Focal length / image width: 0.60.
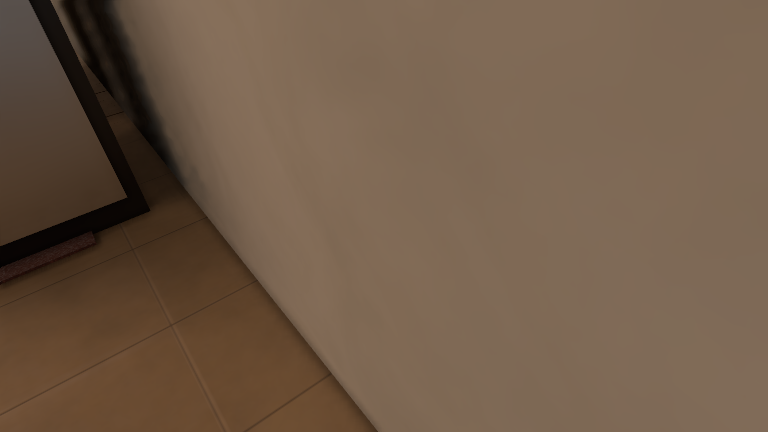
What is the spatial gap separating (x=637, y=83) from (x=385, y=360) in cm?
61.6

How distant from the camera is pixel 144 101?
172.0cm

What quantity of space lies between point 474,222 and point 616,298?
13.2 centimetres

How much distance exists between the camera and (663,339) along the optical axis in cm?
30.0

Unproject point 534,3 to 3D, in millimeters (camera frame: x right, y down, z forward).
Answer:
(88, -125, 273)

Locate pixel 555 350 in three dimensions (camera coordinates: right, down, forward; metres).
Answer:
(0.145, 0.114, 0.394)

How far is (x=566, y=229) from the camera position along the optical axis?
32.7 cm

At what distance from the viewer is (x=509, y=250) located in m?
0.39

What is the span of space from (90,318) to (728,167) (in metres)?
1.52

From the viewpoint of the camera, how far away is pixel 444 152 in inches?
15.81

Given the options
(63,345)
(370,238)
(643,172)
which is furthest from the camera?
(63,345)

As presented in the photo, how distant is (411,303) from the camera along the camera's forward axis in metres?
0.59

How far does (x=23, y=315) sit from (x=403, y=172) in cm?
142.7

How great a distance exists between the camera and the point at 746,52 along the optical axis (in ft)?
0.66

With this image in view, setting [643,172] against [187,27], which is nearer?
[643,172]

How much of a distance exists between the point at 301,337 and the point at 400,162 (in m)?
0.87

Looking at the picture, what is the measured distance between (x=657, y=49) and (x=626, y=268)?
0.14m

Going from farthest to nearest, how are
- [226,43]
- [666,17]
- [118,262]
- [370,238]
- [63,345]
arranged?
[118,262] > [63,345] > [226,43] > [370,238] > [666,17]

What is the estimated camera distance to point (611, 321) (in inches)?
12.97

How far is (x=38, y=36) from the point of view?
1.29 meters

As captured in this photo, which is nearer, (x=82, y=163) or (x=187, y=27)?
(x=187, y=27)

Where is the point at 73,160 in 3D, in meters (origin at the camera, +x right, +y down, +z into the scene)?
(-0.987, -0.176, 1.478)
